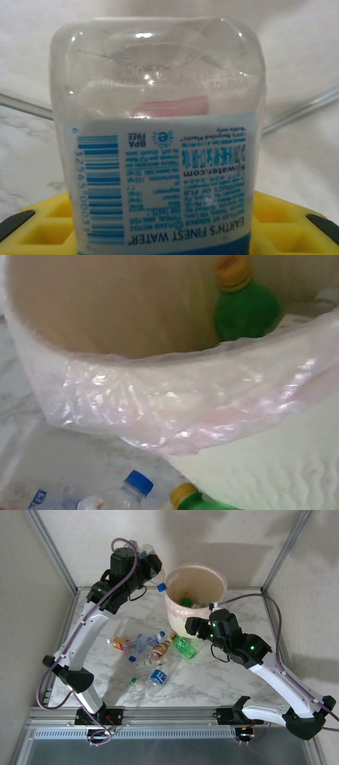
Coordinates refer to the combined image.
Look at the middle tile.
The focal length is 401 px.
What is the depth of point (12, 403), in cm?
65.0
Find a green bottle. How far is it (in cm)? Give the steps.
Location: (243, 305)
Edge pixels: (219, 297), (275, 297)
Size in the image = 275 - 219 = 56 px
Physical size: about 5.5 cm
Depth = focal length * physical size / size in the image = 401 * 5.5 / 56 = 39.4 cm
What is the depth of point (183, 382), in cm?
14.9
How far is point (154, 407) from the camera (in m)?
0.161
